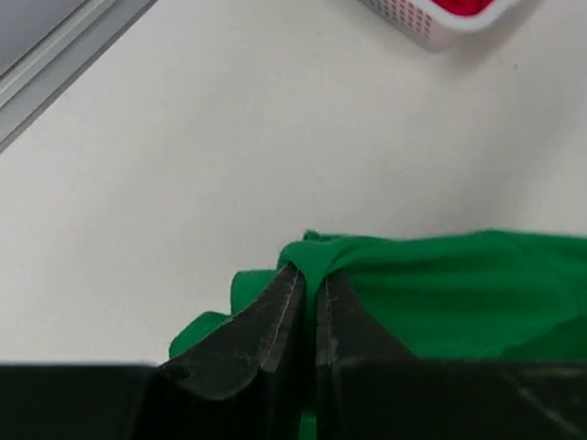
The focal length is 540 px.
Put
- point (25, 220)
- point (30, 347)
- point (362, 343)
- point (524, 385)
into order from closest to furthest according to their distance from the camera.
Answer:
point (524, 385) → point (362, 343) → point (30, 347) → point (25, 220)

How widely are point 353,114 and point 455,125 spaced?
10.8 cm

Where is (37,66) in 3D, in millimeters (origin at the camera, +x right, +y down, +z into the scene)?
(-265, -160, 574)

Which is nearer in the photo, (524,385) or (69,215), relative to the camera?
(524,385)

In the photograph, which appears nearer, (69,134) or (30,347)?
(30,347)

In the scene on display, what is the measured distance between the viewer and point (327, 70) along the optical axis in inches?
22.58

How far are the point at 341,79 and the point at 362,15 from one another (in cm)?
8.6

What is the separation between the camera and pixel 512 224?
1.710ft

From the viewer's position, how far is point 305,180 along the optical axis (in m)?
0.537

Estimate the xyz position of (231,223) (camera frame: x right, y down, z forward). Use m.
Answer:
(-0.059, 0.003, 0.524)

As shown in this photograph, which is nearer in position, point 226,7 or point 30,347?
point 30,347

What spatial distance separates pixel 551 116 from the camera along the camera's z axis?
1.826 ft

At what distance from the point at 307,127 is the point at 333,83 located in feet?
0.195

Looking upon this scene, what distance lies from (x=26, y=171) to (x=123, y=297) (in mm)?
163

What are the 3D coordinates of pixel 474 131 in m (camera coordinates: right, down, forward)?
(0.191, -0.093, 0.552)

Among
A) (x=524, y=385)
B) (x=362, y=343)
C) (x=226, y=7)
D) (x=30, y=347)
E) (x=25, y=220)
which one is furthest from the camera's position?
(x=226, y=7)

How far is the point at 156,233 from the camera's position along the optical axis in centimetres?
52.2

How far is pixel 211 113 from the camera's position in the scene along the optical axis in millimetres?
559

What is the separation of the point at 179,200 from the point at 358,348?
46.4 centimetres

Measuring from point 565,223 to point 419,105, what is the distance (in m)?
0.192

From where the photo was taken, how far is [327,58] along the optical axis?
0.578m

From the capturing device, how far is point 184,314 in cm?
49.9

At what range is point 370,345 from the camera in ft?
0.283
